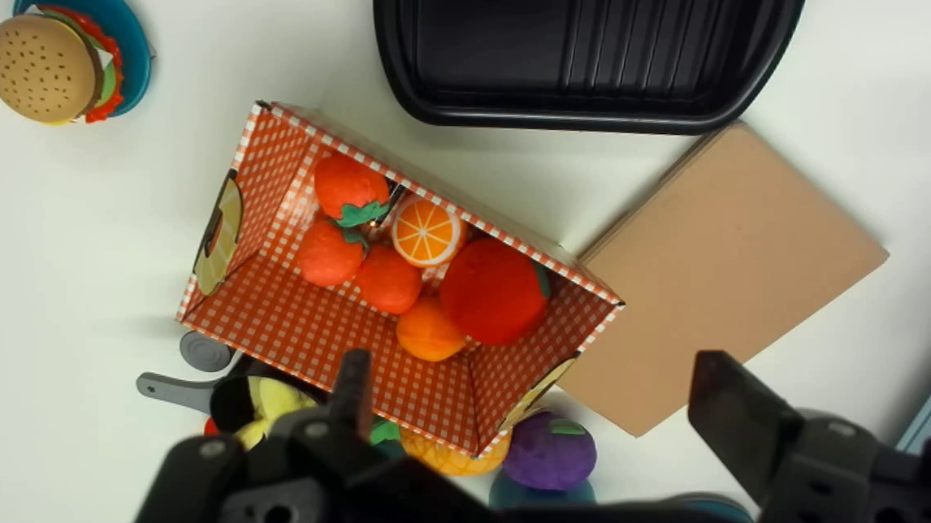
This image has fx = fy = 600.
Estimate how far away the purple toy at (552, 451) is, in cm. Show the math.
Physical size ≈ 6.6 cm
Opposite edges: (541, 488), (563, 418)
Size in the image = sqrt((563 - 541)^2 + (488 - 418)^2) = 73 px
Depth = focal length * physical size / size in the image = 600 * 6.6 / 73 = 54.2 cm
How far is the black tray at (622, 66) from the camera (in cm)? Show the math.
Physical size ≈ 24.8 cm
Opposite edges: (383, 66), (774, 66)
Size in the image = 774 - 383 = 391 px
Depth = focal length * physical size / size in the image = 600 * 24.8 / 391 = 38.1 cm
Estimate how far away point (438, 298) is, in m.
0.488
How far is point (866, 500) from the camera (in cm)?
9.0
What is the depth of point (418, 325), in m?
0.478
